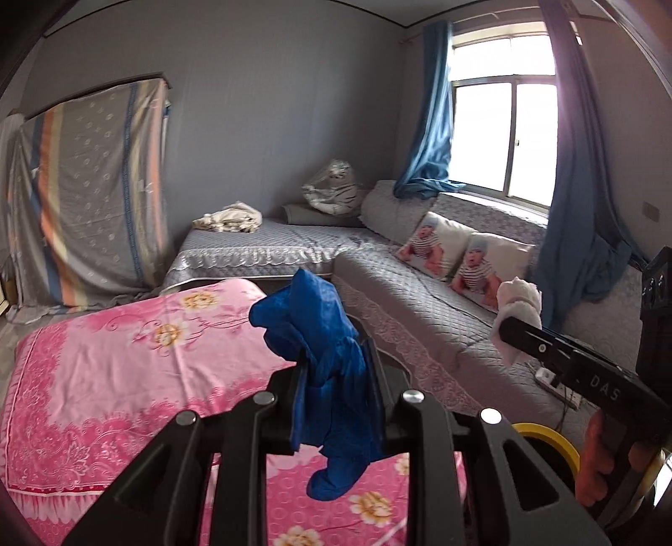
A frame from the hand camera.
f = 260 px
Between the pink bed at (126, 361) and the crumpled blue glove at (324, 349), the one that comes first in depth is the crumpled blue glove.
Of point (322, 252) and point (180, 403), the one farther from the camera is point (322, 252).
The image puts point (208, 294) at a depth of 24.2 inches.
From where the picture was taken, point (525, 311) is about 6.0 inches away.
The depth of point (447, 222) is 56.6 inches.
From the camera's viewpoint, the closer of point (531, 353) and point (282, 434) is point (282, 434).
